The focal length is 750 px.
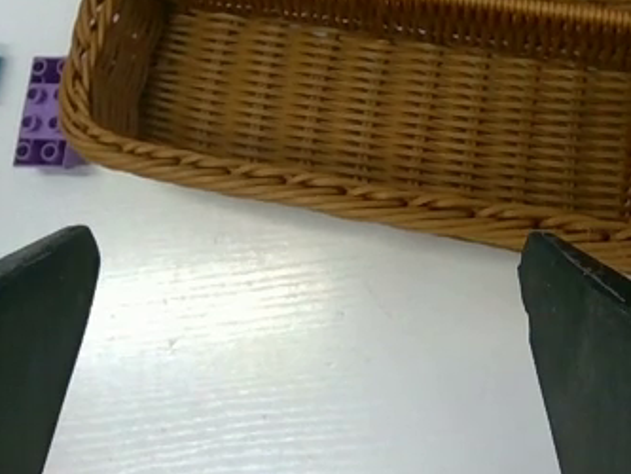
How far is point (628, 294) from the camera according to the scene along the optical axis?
108 millimetres

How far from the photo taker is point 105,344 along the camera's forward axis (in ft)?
1.276

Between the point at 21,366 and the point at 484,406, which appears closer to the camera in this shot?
the point at 21,366

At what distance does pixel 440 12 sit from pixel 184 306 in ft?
0.628

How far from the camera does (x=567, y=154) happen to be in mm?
349

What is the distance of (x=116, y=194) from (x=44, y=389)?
0.922 feet

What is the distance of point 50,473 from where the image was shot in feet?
1.262

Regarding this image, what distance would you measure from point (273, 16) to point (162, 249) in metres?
0.135

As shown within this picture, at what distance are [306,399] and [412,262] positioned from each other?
0.082m

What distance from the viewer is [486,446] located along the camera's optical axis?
34.2 centimetres

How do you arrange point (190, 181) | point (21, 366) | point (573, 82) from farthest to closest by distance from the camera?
point (573, 82) > point (190, 181) > point (21, 366)

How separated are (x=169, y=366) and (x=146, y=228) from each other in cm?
7.2

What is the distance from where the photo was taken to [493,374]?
34.6cm

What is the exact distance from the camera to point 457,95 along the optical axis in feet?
1.195

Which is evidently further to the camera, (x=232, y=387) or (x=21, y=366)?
(x=232, y=387)

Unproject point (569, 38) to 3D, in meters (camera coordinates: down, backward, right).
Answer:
(-0.090, -0.330, 0.116)

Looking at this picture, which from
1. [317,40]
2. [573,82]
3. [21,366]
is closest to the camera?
[21,366]

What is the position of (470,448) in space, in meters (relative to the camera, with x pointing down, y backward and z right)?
(0.094, -0.343, 0.070)

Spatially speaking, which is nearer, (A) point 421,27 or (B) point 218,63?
(A) point 421,27

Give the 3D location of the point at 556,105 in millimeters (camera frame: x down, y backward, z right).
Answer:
(-64, -354, 117)

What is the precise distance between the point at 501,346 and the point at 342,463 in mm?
91

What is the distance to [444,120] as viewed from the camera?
0.364m

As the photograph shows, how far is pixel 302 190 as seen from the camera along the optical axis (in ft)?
1.042
